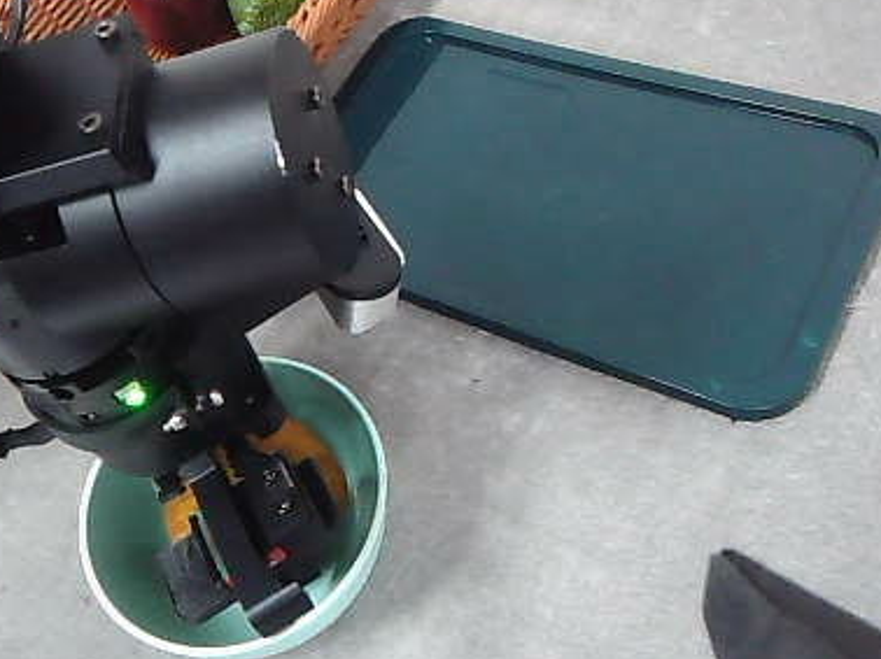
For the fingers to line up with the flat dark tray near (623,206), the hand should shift 5.4 inches right.
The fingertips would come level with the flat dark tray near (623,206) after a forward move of 14.3 inches.
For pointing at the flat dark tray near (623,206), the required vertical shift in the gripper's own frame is down.
